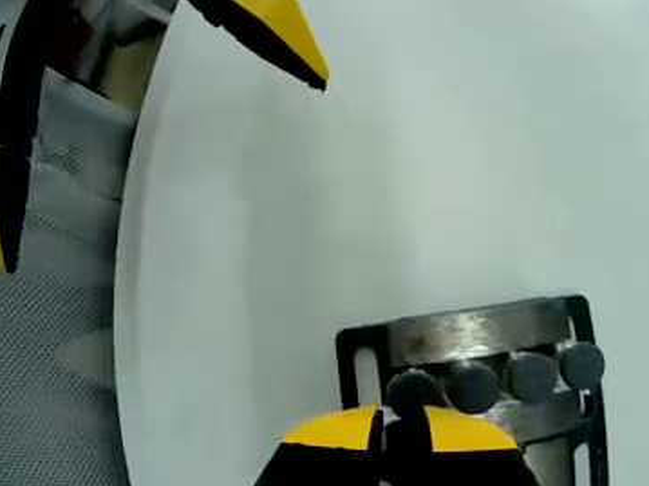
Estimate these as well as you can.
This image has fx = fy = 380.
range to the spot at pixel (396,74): 24.5cm
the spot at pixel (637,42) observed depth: 21.3cm
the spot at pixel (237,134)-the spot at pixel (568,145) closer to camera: the spot at pixel (568,145)
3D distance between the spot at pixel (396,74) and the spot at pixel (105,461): 35.9cm
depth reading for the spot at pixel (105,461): 22.4cm
